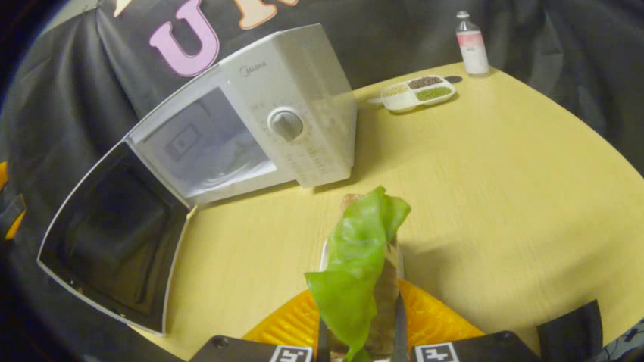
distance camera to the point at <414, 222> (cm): 25.0
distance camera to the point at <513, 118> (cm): 28.7
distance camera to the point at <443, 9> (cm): 41.5
